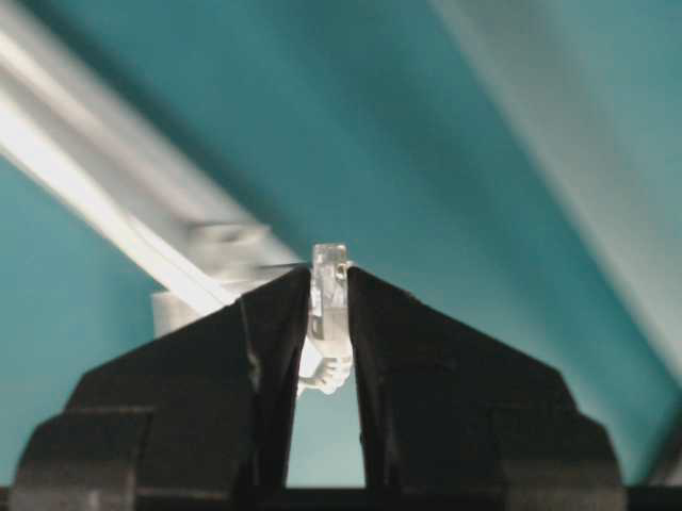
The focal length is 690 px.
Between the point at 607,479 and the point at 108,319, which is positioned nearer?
the point at 607,479

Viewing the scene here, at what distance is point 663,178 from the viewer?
359 millimetres

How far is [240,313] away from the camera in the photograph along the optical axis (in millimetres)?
106

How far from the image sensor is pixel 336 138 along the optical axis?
30.6 cm

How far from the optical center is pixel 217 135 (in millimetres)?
278

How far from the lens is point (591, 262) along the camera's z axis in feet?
1.289

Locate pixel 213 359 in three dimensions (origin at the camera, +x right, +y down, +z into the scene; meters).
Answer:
(-0.016, 0.012, 0.090)

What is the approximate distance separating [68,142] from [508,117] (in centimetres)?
21.9

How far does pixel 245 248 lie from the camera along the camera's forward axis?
247 millimetres

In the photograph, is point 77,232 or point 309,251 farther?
point 309,251

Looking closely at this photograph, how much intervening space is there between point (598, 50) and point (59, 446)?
12.30 inches

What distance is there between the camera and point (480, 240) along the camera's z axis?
348mm

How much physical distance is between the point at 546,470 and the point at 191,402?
1.56 inches

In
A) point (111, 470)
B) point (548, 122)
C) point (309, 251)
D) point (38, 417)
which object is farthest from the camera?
point (548, 122)

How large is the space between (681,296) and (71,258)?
34.3 cm

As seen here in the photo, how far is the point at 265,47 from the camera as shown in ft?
0.954

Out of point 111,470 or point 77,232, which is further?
point 77,232

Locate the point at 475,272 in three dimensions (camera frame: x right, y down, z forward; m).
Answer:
(0.069, 0.003, 0.346)

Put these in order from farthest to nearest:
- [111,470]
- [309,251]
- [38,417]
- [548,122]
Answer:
1. [548,122]
2. [309,251]
3. [38,417]
4. [111,470]

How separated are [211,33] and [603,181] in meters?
0.219

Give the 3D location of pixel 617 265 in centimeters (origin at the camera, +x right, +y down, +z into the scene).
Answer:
(16.4, 0.0, 40.3)

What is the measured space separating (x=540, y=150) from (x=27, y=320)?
258 millimetres

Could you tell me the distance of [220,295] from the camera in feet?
0.806
